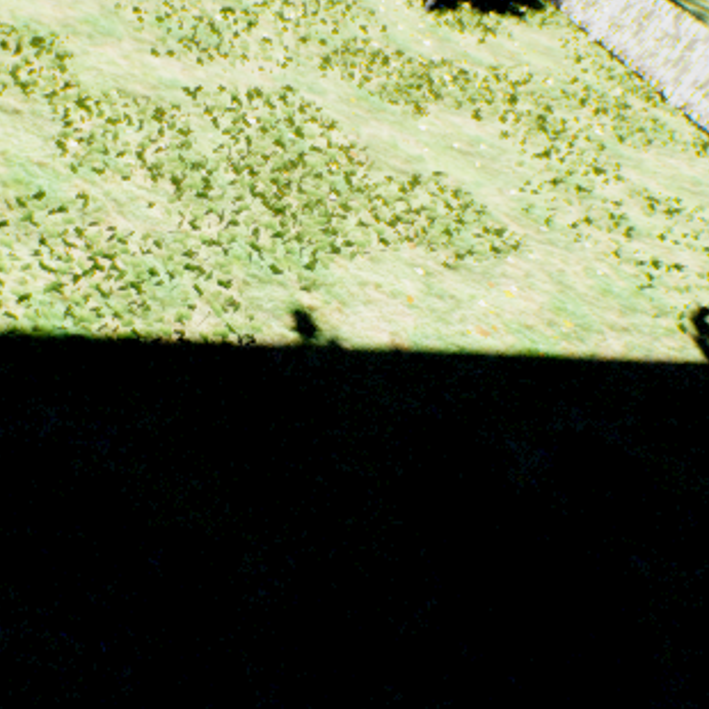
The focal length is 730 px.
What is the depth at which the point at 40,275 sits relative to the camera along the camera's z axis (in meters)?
4.62

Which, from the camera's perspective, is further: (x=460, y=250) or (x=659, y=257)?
(x=659, y=257)

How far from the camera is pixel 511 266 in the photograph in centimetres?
736

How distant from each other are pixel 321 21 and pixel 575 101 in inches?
173

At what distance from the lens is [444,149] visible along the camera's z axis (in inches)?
340

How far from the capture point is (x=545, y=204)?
8675 mm

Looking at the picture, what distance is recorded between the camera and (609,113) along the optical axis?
12112 mm

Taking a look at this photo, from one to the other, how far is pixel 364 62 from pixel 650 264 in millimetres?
4240

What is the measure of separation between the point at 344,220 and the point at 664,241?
4641 mm

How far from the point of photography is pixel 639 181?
34.1 ft

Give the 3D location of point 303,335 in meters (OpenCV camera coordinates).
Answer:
(-0.39, -0.16, 5.38)

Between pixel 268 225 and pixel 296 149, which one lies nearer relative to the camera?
pixel 268 225

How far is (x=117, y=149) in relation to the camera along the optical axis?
5922 mm

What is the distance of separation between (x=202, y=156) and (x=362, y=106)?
289 cm

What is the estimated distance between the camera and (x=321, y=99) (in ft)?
27.0

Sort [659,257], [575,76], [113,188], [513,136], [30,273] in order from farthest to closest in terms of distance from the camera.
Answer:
[575,76], [513,136], [659,257], [113,188], [30,273]

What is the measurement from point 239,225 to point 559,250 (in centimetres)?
372

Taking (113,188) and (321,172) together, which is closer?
(113,188)

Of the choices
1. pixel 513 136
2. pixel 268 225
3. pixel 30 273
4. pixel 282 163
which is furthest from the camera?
pixel 513 136

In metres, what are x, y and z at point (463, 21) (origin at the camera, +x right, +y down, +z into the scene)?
(1.85, -5.77, 12.42)

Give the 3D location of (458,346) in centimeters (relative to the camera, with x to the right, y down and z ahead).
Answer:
(80, -10, 611)

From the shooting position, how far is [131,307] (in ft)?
15.5

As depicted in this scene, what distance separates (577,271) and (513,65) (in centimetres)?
566
